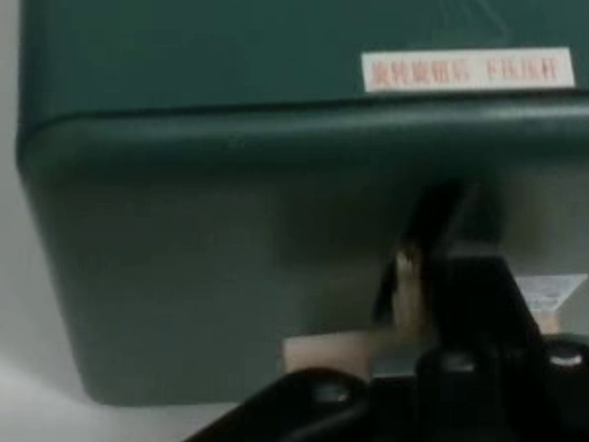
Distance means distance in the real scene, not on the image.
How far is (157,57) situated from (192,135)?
0.48 inches

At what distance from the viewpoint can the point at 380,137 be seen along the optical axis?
6.35 inches

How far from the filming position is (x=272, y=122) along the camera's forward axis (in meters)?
0.160

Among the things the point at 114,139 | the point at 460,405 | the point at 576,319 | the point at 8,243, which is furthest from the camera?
the point at 8,243

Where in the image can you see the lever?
(333, 349)

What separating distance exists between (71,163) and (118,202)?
0.037ft

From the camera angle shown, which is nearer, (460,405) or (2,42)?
(460,405)

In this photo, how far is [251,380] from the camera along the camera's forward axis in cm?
27.6

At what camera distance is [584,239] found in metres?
0.201

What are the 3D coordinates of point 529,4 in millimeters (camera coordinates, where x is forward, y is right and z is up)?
(169, 33, 31)

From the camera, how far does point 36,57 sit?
16.3 cm

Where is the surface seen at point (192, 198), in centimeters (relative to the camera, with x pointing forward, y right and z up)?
(16.9, -1.5, 0.3)

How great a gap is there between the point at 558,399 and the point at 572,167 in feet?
0.142

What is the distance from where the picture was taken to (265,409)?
14.1 centimetres

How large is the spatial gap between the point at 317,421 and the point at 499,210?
5.9 cm

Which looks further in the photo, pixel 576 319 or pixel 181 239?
pixel 576 319

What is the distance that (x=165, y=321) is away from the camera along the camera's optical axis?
22.6 cm

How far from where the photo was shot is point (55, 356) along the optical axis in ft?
0.994
